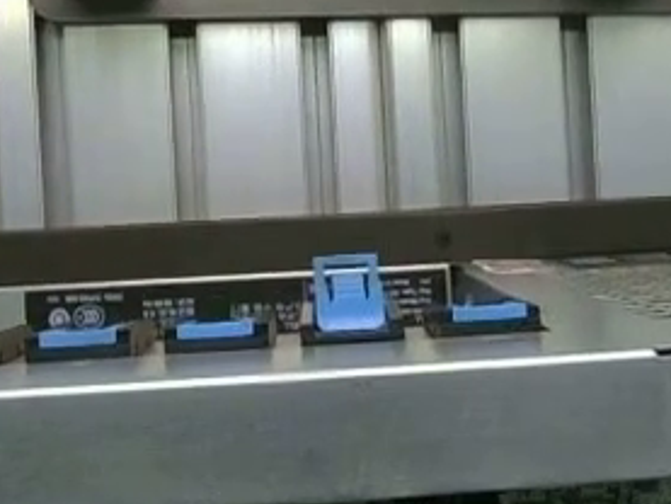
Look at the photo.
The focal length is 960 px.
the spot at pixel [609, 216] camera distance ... 275 mm.
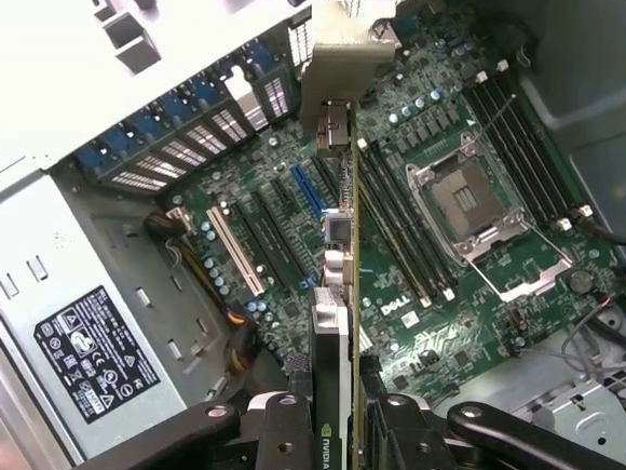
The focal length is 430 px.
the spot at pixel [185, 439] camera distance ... 87 mm.
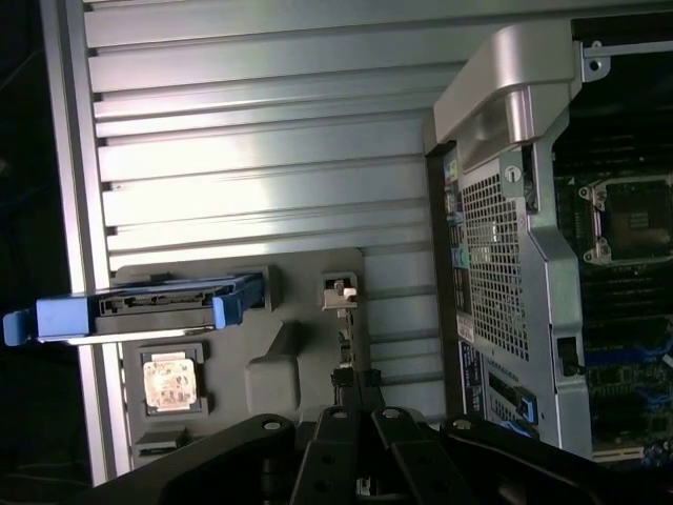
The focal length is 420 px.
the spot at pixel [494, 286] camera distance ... 273 mm.
